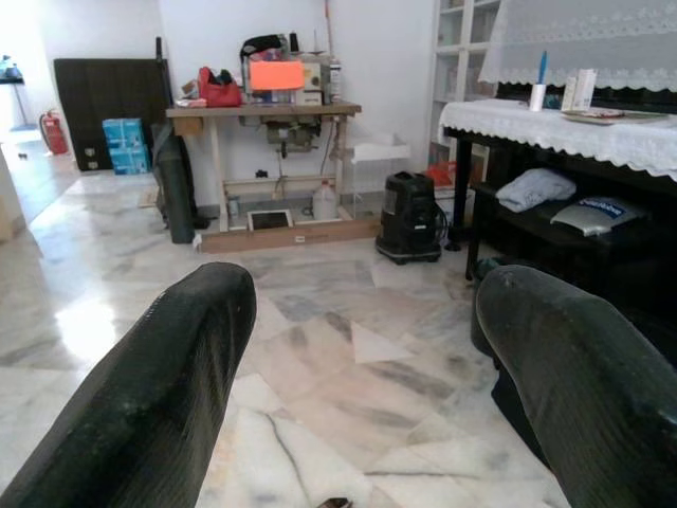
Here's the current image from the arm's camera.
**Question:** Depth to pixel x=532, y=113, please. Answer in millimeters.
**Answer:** It's roughly 1470 mm from the lens.

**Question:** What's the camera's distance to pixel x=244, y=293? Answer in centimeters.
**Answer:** Roughly 9.3 cm from the viewpoint.

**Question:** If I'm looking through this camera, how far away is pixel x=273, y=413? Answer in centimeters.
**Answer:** 117.6 cm, roughly.

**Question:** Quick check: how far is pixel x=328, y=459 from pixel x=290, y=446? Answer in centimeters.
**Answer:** It's about 10.4 cm.

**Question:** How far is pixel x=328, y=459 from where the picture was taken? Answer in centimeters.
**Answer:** Pixel x=328, y=459 sits about 104.6 cm away.

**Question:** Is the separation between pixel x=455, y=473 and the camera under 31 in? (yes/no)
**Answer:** No

